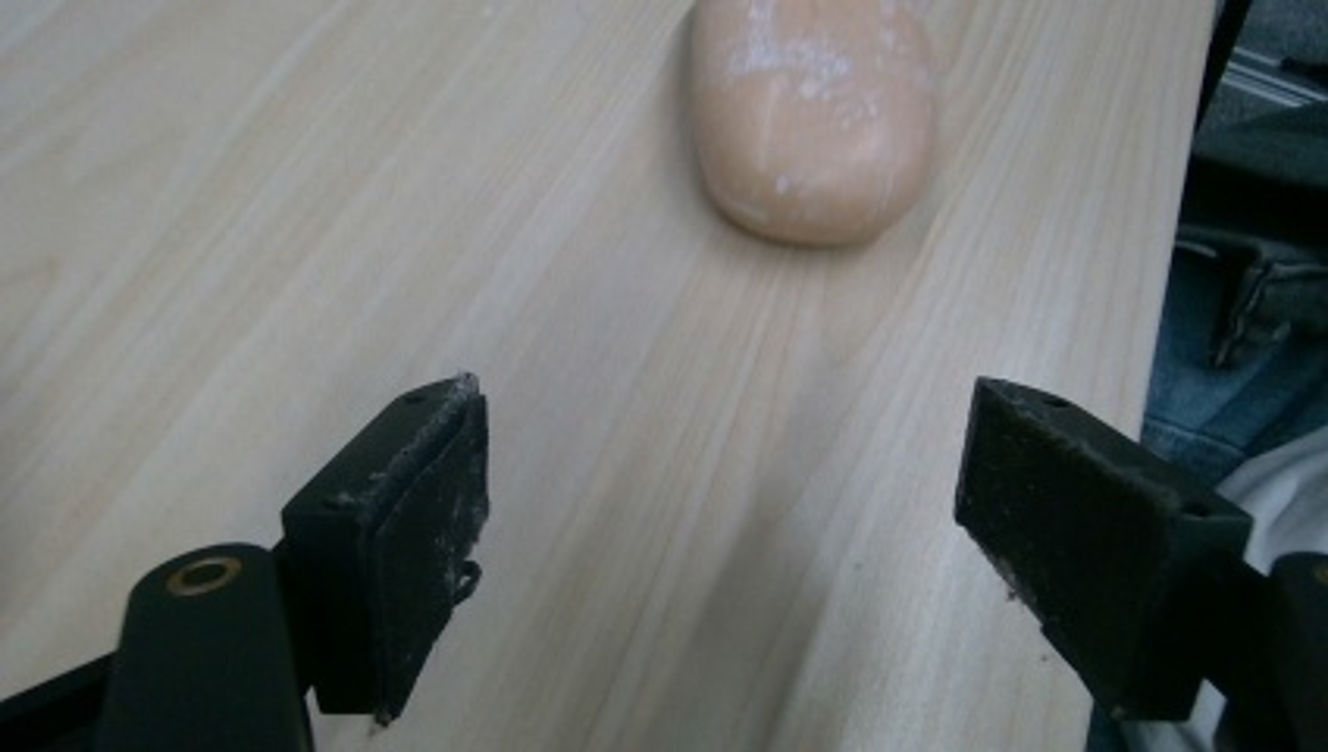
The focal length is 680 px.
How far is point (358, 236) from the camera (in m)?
0.16
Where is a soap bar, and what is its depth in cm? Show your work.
Pixel: (812, 73)
Edges: (693, 122), (931, 122)
Apparent span = 931 - 693 = 238 px
Physical span ≈ 5.3 cm
Distance from the camera = focal length * physical span / apparent span = 680 * 5.3 / 238 = 15.1 cm
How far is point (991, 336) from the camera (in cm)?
15.6
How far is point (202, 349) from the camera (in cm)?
14.7
